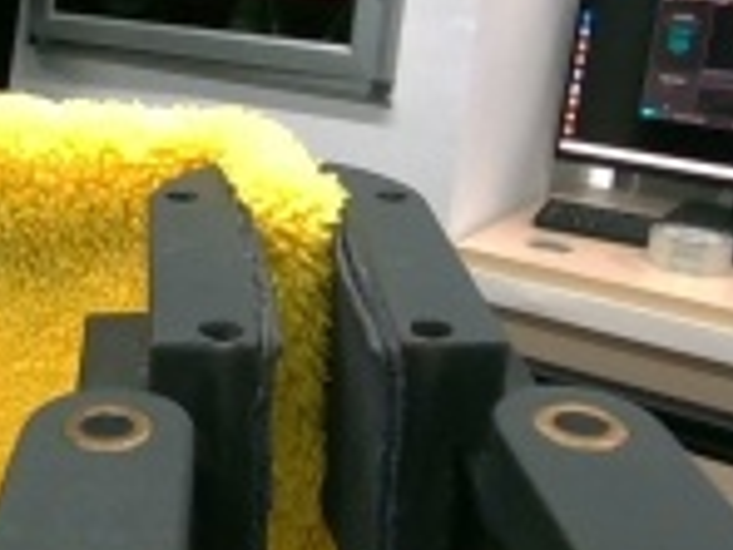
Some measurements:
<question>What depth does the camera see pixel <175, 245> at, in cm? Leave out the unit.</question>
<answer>9.1</answer>
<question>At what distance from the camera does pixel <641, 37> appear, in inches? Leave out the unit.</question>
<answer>67.3</answer>
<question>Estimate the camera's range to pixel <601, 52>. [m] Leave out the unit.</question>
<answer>1.741</answer>
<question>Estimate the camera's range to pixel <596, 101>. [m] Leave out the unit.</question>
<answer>1.758</answer>
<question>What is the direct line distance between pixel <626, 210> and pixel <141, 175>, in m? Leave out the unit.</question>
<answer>1.709</answer>
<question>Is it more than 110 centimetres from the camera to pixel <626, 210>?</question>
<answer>Yes.</answer>
